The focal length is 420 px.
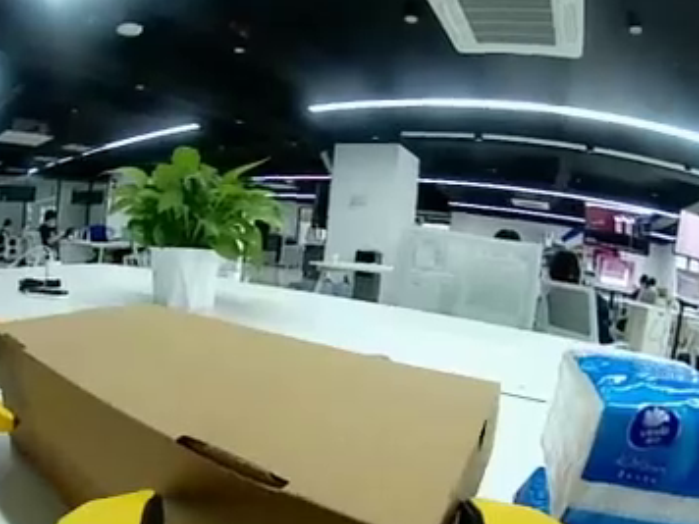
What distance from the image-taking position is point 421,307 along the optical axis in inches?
48.02

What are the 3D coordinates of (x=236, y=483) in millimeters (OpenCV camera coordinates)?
(-29, 58, 95)

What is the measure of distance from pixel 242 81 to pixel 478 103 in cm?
237.5

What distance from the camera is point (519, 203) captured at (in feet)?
17.855

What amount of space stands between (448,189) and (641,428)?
6.054m

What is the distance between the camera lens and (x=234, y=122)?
5007mm

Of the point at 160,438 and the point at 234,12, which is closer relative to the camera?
the point at 160,438

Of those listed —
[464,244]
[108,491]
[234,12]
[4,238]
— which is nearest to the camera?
[108,491]

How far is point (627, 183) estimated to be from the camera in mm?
4823

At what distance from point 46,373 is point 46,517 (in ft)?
0.300

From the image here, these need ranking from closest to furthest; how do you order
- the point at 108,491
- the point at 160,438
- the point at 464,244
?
the point at 160,438 → the point at 108,491 → the point at 464,244

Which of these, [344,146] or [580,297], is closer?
[580,297]

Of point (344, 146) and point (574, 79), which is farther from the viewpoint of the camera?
point (344, 146)

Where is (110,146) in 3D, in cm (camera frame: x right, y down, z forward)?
(-339.7, -181.9, 516.6)

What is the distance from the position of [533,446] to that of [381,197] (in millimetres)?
5804

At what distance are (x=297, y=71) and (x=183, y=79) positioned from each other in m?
1.208

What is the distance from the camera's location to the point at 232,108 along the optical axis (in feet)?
15.127

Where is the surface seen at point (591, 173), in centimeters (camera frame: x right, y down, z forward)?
(343.8, -133.9, 504.3)

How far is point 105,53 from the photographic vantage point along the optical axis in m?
3.030

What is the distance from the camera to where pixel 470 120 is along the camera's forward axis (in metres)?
4.749

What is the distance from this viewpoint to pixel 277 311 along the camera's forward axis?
0.916 meters

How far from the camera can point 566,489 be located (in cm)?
10.9

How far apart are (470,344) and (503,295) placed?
1.363 ft
